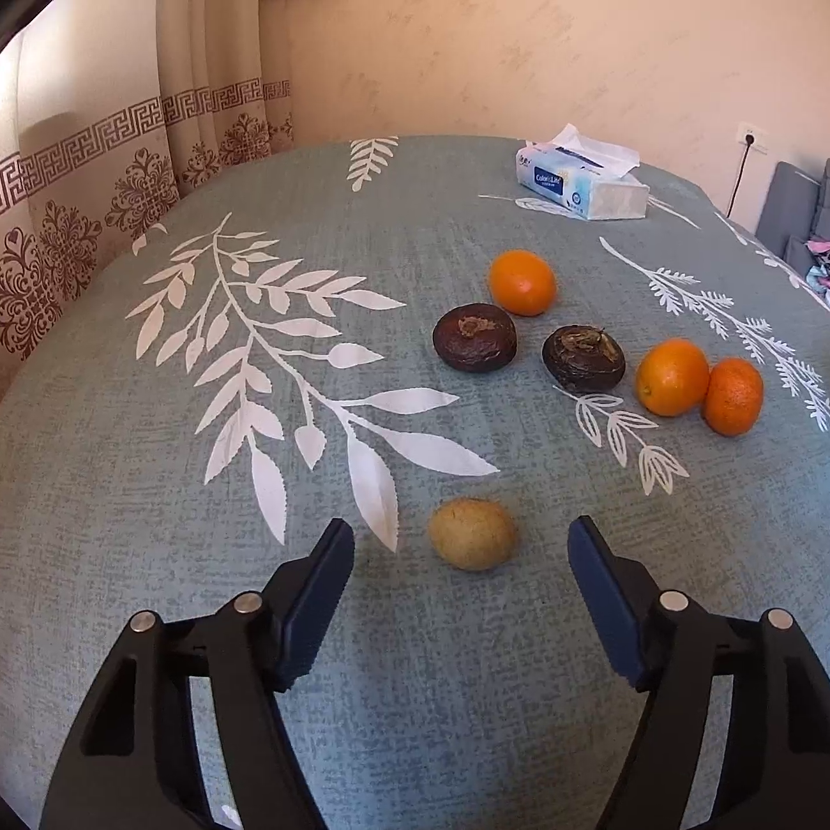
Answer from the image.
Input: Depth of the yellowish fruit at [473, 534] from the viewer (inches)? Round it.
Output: about 5in
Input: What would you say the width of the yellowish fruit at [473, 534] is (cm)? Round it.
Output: about 3cm
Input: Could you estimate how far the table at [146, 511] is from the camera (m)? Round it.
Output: about 0.13m
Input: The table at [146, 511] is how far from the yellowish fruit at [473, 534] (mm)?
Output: about 143mm
